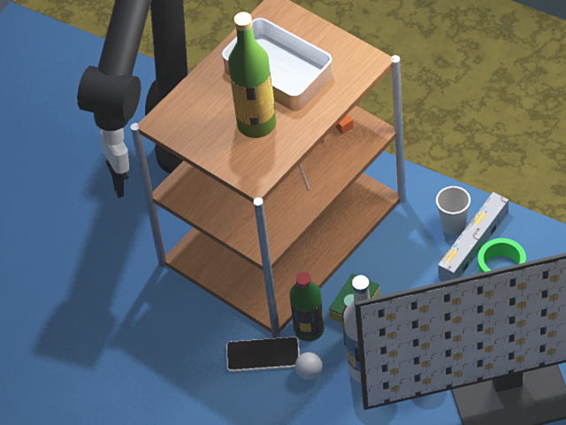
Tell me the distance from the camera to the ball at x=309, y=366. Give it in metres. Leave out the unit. 4.39
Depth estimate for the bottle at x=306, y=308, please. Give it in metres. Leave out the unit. 4.39
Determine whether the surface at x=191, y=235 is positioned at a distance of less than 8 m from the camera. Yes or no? Yes.
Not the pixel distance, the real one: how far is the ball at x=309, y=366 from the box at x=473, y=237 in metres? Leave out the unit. 0.45
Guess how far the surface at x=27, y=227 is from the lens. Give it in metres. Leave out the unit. 4.71
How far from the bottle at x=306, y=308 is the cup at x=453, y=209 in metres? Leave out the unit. 0.44
